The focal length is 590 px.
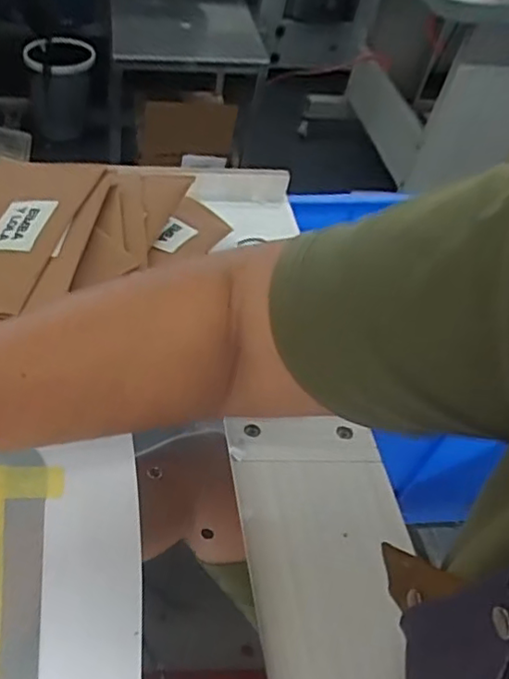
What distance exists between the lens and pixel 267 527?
0.369 meters

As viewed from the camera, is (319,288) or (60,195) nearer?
(319,288)

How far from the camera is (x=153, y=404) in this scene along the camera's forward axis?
0.292m

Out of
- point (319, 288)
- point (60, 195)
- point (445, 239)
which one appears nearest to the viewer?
point (445, 239)

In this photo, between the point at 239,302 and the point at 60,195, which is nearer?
the point at 239,302

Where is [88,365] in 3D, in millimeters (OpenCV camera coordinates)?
(-76, 12, 263)

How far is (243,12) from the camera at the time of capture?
7.902 feet

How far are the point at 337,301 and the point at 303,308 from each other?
0.016m

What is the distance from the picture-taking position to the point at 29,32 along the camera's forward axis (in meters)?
2.417

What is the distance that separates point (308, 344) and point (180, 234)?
264mm

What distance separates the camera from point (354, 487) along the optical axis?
415mm

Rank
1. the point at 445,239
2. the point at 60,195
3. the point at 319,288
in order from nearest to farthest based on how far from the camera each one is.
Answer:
the point at 445,239, the point at 319,288, the point at 60,195

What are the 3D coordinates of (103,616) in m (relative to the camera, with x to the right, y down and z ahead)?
(-0.079, 0.147, 0.283)

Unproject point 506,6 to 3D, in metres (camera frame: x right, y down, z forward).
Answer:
(0.550, -0.733, 1.830)

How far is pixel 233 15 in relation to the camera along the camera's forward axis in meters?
2.501

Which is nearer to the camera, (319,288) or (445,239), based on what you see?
(445,239)

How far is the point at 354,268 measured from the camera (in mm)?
284

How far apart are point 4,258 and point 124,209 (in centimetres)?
10.7

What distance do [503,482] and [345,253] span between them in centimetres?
11.6

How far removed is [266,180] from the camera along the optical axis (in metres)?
0.692

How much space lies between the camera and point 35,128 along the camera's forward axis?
8.677 feet

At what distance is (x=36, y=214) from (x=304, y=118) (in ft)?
8.235

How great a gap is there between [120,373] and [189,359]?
3.7 centimetres
